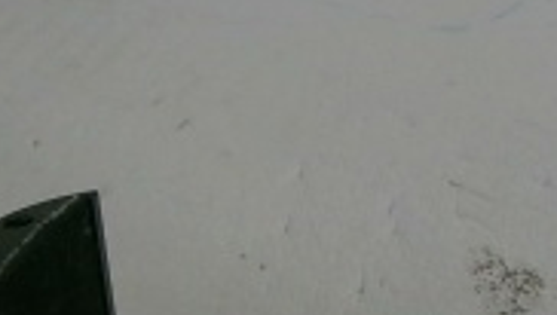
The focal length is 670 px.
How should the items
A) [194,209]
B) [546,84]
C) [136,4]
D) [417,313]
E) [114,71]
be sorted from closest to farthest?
[417,313] < [194,209] < [546,84] < [114,71] < [136,4]

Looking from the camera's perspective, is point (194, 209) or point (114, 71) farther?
point (114, 71)

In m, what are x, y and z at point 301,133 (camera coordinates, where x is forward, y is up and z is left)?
(0.203, 0.007, -0.008)

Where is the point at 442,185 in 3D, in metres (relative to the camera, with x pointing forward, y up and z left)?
(0.184, -0.008, -0.046)

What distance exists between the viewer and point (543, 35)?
0.224 metres

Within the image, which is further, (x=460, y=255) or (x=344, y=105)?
(x=344, y=105)

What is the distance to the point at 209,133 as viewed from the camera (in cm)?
20.7

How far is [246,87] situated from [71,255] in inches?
5.49

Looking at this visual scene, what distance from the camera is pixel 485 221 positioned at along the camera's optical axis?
173 millimetres

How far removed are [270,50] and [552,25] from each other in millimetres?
99

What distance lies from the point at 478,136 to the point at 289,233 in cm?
6.5

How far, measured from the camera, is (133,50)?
238 millimetres

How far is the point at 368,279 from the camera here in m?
0.165

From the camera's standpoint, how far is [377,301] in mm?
161

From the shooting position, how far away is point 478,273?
0.163m

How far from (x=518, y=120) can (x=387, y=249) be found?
63mm

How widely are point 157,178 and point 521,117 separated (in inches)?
4.35

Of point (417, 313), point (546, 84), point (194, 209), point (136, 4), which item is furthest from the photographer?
point (136, 4)

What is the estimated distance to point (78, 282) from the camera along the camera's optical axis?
87 mm

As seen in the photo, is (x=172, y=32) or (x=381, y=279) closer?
(x=381, y=279)

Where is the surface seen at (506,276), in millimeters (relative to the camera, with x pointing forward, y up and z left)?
(162, -30, -58)

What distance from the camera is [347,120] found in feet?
0.673

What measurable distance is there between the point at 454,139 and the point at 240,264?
0.243 feet
